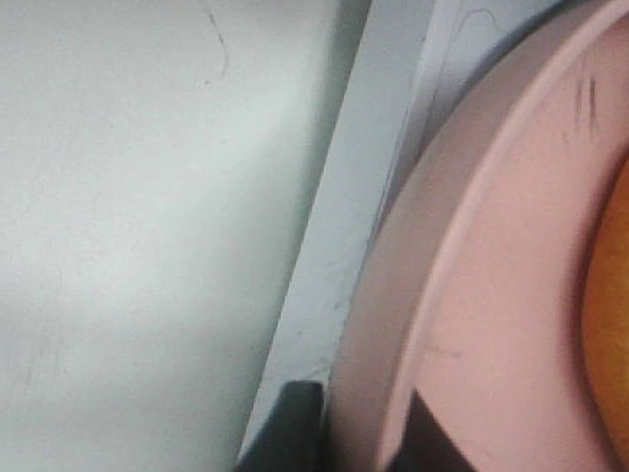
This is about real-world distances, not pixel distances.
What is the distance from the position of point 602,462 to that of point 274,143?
0.399 ft

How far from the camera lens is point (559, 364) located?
151mm

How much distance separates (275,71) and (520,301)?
10.4cm

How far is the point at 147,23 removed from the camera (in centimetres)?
18.8

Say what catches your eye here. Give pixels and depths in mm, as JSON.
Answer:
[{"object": "pink plate", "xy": [487, 317], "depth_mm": 139}]

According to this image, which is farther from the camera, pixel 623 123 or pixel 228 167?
pixel 228 167

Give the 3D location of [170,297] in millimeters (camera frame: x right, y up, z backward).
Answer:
(-40, -17, -201)

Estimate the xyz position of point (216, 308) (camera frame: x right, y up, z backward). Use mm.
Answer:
(-28, -21, -209)

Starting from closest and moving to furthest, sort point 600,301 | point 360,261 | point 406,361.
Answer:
1. point 406,361
2. point 600,301
3. point 360,261

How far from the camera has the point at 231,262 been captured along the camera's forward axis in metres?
0.21

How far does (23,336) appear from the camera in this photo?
180 mm

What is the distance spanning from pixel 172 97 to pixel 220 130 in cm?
1.7

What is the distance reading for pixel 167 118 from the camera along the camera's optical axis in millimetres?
194

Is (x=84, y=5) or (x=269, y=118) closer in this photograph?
(x=84, y=5)

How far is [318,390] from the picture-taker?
11.1 cm

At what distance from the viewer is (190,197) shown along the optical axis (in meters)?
0.20

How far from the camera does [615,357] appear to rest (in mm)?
141

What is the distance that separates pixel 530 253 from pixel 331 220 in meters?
0.06
